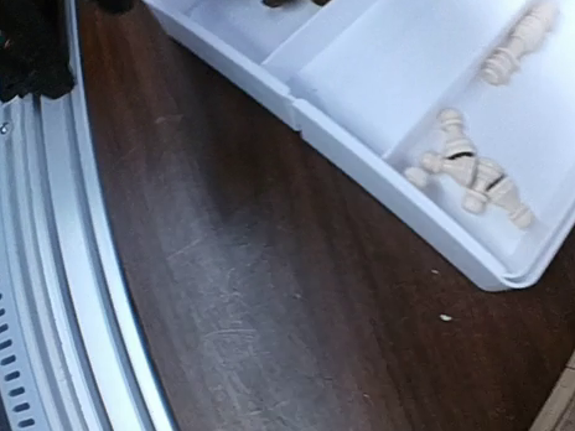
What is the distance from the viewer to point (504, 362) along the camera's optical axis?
0.184 meters

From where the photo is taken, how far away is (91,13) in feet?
0.956

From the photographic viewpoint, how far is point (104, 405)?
0.214 m

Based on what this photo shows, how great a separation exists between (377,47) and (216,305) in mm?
173

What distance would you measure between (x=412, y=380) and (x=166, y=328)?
132 millimetres

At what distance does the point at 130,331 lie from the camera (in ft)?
0.729

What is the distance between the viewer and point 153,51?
0.266 metres

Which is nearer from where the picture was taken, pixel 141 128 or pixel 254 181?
pixel 254 181

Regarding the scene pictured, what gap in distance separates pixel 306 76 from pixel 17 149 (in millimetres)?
216

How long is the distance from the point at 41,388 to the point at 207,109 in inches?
8.09

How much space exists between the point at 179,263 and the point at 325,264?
0.080 m

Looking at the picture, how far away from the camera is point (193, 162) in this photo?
23.9 centimetres

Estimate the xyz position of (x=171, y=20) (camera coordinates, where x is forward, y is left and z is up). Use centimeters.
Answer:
(22.3, 6.9, 11.4)

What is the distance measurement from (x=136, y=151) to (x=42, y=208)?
8.0 cm

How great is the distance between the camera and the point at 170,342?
0.217 m

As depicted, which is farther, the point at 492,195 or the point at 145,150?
the point at 145,150

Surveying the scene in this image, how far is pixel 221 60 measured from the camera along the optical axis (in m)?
0.221

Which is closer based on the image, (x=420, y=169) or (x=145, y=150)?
(x=420, y=169)

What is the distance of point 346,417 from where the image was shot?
0.192 metres

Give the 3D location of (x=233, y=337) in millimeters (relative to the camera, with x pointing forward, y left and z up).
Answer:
(212, 28, -63)

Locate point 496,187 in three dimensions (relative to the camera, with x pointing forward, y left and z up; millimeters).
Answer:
(188, -102, 14)
